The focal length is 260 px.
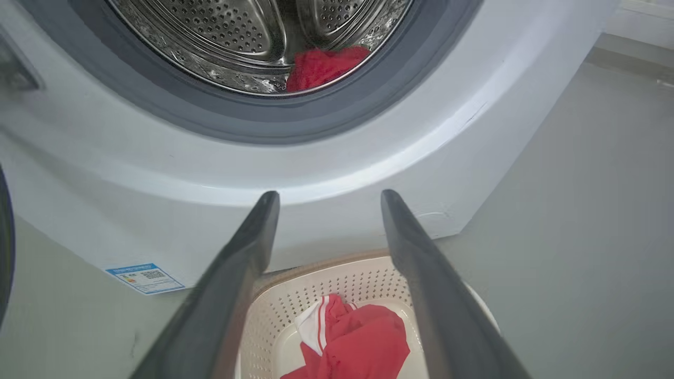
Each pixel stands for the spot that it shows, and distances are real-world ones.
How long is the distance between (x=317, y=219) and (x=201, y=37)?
0.449m

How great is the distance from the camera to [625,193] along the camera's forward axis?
0.634 metres

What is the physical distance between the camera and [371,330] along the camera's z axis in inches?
13.82

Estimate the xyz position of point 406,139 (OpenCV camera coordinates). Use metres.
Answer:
(0.088, -0.053, 0.318)

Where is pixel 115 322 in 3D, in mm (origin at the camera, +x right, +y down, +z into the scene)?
(-398, 254, 452)

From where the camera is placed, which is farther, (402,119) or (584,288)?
(584,288)

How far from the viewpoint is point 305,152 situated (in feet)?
0.993

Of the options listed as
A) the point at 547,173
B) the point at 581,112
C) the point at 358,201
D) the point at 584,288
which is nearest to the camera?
the point at 358,201

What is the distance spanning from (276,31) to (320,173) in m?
0.392

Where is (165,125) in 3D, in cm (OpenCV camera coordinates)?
(-16.0, -5.4, 24.2)

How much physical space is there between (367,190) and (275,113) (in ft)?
0.491

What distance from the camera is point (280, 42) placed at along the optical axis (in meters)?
0.566

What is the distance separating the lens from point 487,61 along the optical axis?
0.257 metres

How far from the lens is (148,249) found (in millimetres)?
348

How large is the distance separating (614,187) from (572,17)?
2.293 ft

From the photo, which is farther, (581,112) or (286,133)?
(581,112)

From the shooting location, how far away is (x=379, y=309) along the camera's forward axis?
40.5cm

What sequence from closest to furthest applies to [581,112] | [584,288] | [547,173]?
[584,288] → [547,173] → [581,112]

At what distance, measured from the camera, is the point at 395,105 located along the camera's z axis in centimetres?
27.8

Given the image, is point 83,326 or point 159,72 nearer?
point 159,72

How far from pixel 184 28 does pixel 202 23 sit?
37mm

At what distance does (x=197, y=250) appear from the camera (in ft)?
1.221

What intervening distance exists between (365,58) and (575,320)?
0.579 meters
